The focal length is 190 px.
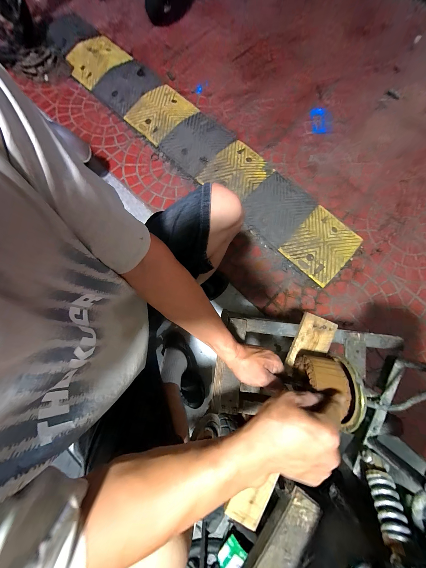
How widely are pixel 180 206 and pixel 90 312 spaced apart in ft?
0.852

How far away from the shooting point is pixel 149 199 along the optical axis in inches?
33.70

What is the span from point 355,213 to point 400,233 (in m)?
0.217

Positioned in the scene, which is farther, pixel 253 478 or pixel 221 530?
pixel 221 530

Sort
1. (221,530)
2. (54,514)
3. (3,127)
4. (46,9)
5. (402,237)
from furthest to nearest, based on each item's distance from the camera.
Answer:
(46,9)
(402,237)
(221,530)
(54,514)
(3,127)

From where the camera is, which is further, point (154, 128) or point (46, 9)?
point (46, 9)

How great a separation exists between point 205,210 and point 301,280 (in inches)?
23.13

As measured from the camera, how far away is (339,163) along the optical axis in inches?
35.23

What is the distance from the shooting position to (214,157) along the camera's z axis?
2.778 feet

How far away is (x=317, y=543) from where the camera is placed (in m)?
0.336

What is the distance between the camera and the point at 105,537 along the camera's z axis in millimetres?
195

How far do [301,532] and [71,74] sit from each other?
1.942 m

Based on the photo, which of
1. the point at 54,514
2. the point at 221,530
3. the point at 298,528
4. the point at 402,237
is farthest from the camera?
the point at 402,237

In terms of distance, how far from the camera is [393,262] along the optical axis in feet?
2.698

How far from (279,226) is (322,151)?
46.6cm

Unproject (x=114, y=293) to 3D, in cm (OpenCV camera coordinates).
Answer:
(-15.5, 1.5, 29.3)

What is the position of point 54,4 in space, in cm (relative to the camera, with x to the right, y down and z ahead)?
(-87.3, -153.9, 102.2)

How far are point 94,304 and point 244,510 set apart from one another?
0.516 meters

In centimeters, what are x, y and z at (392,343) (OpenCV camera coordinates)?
(40.4, 13.5, 41.8)

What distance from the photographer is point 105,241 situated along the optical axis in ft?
0.767

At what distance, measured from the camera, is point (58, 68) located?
0.987 meters

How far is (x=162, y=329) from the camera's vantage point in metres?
0.770

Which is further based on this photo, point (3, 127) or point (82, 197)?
point (82, 197)
